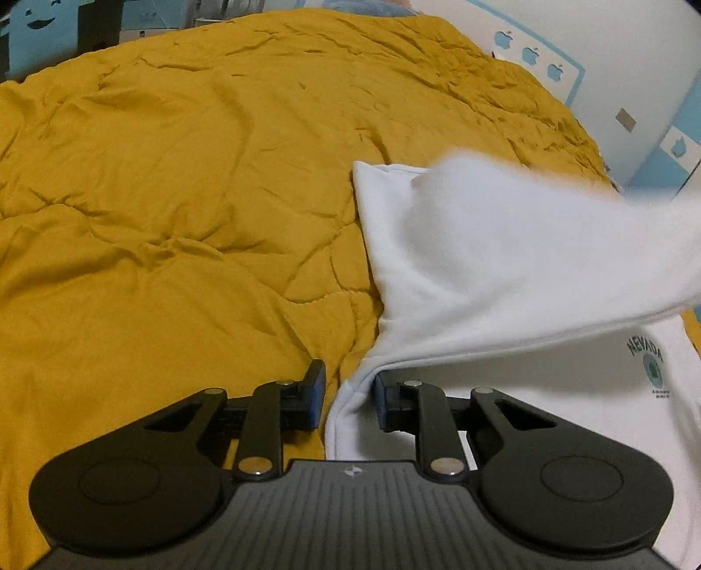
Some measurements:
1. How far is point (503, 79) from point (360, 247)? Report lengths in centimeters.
126.6 centimeters.
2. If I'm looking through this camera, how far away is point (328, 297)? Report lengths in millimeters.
184 millimeters.
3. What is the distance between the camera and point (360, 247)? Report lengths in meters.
0.218 meters.
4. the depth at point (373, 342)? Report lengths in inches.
7.0 inches.
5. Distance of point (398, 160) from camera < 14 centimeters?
No.
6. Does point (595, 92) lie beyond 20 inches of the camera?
Yes.
